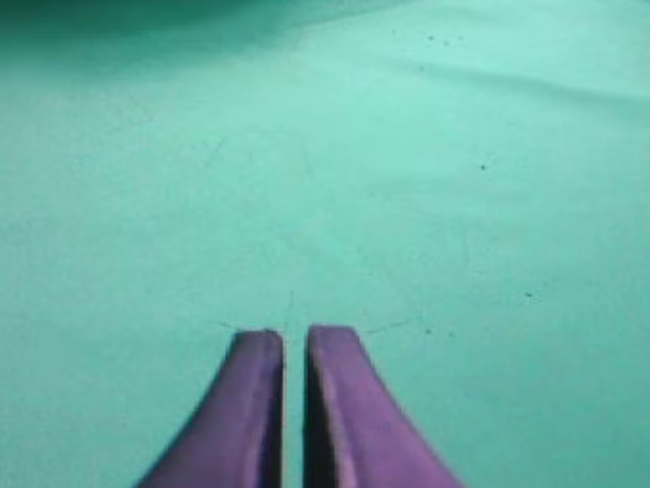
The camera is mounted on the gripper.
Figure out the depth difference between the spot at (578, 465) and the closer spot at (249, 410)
Roughly 27 centimeters
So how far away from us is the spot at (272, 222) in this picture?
Roughly 42 centimeters
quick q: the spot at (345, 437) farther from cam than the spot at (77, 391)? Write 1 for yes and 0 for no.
0
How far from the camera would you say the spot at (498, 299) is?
Roughly 42 centimeters
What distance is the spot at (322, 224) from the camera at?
Roughly 43 centimeters
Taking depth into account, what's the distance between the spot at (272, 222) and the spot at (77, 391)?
Roughly 12 centimeters
